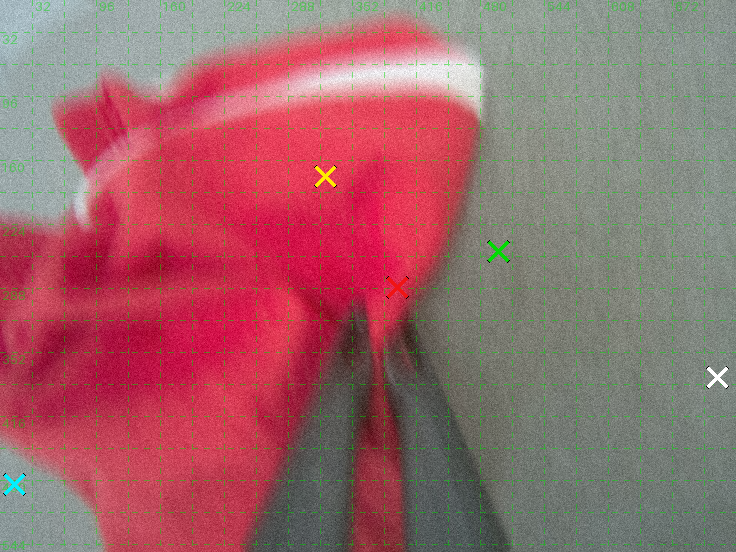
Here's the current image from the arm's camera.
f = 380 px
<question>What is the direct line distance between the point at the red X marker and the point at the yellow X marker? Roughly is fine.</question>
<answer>approx. 36 mm</answer>
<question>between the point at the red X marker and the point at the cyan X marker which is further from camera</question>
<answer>the point at the cyan X marker</answer>
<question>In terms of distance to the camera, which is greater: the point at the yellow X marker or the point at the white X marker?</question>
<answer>the point at the yellow X marker</answer>
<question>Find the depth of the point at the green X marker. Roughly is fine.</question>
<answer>approx. 97 mm</answer>
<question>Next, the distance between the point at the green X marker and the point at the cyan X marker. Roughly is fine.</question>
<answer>approx. 264 mm</answer>
